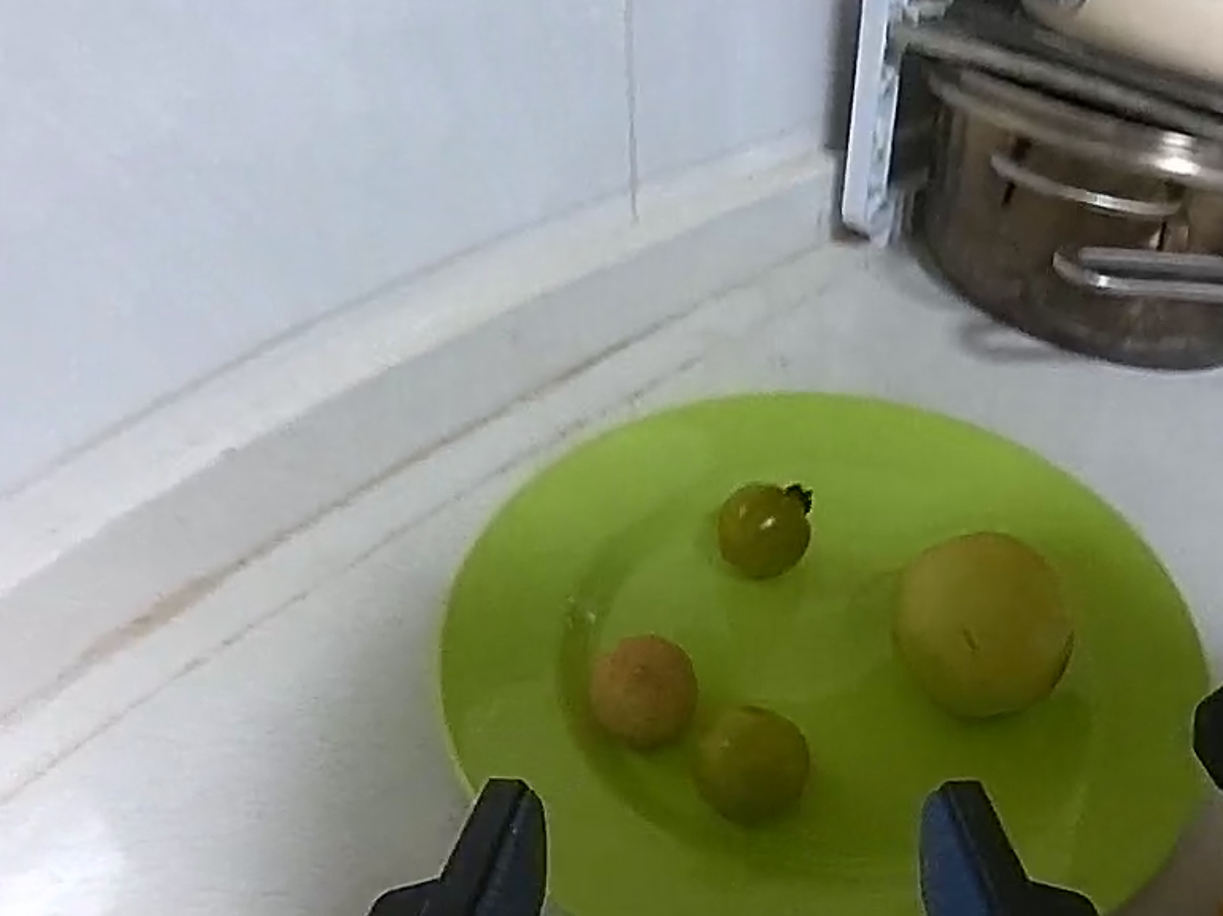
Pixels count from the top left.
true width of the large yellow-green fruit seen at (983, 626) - 0.048 metres.
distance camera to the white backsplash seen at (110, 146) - 0.216 metres.
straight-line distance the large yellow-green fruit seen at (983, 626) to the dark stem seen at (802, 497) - 0.085 metres.
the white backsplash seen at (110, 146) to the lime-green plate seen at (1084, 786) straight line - 0.324 metres.
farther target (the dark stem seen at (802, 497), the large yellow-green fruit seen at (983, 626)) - The dark stem.
